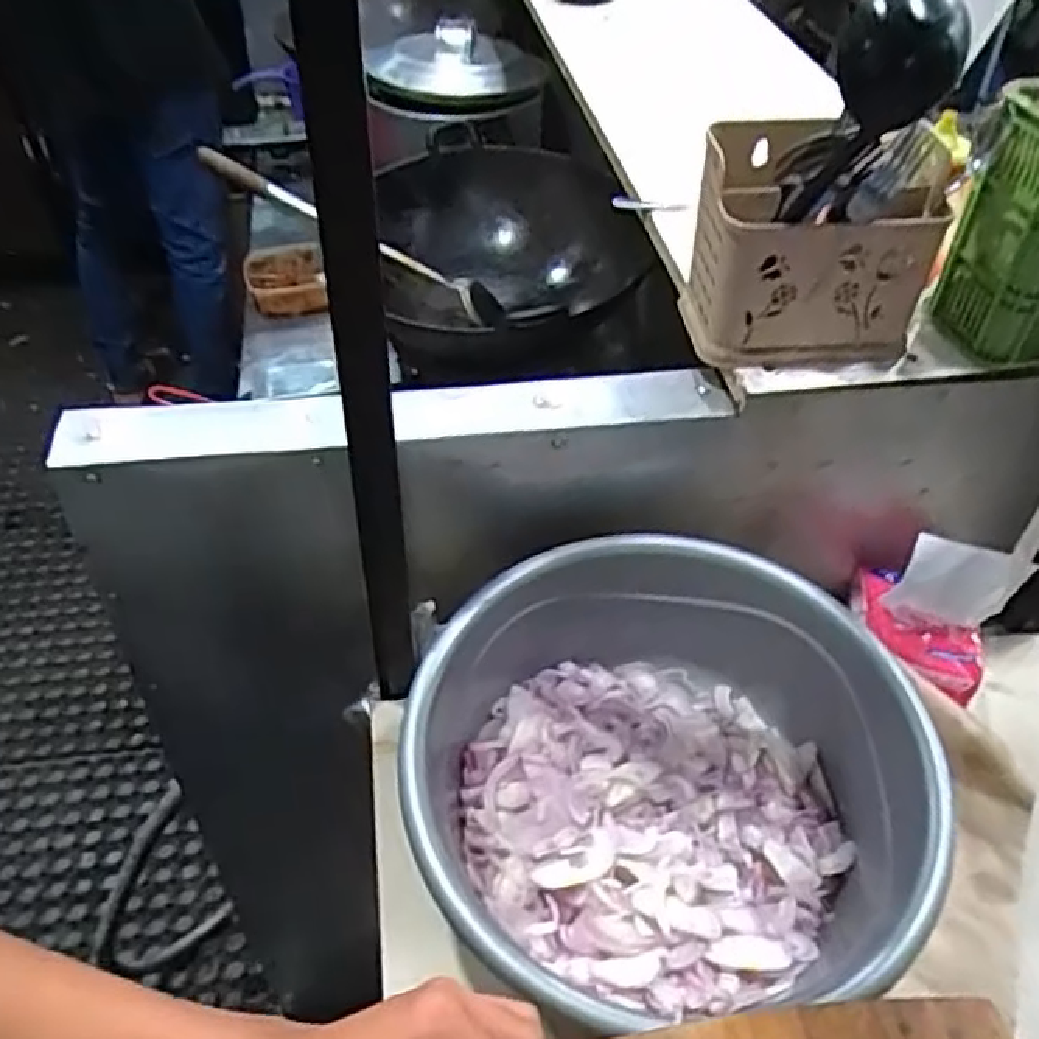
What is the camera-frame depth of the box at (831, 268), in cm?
67.2
